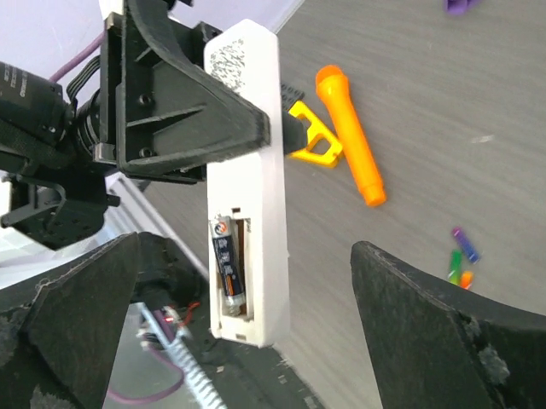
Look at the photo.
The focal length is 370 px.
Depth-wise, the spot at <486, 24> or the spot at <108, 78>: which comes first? The spot at <108, 78>.
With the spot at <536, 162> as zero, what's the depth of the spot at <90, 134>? -20.2 cm.
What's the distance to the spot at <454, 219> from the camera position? 45.3 cm.
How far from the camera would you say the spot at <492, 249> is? 42.5 cm.
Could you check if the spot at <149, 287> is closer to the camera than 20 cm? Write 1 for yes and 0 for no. 0
